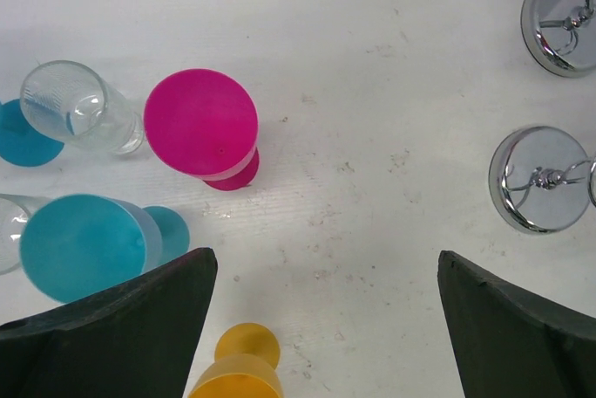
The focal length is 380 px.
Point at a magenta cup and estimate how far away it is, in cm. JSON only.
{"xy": [200, 118], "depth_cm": 28.6}
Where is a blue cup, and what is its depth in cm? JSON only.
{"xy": [95, 240], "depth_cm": 30.4}
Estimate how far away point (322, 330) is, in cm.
46.2
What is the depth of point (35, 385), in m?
0.062
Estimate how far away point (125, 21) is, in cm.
42.9
